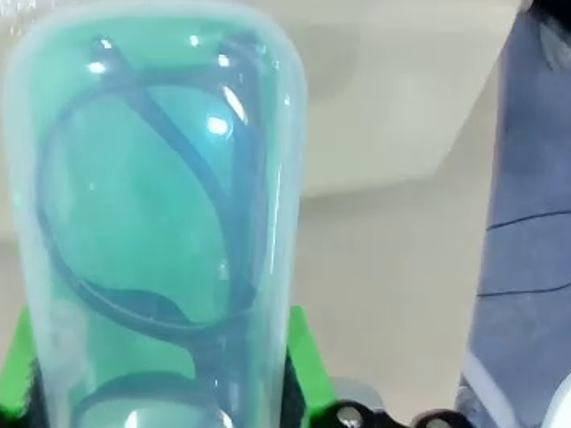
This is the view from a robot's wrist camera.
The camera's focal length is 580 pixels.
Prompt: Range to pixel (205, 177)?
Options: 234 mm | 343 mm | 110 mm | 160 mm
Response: 110 mm

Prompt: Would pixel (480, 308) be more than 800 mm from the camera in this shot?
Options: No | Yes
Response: Yes

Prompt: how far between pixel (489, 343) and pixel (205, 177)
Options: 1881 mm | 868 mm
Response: 1881 mm

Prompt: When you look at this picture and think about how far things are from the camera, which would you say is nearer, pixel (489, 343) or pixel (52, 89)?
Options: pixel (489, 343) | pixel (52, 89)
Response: pixel (52, 89)

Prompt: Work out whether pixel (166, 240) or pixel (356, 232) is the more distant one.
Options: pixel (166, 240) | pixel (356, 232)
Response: pixel (356, 232)

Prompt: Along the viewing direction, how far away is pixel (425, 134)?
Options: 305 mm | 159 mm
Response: 305 mm

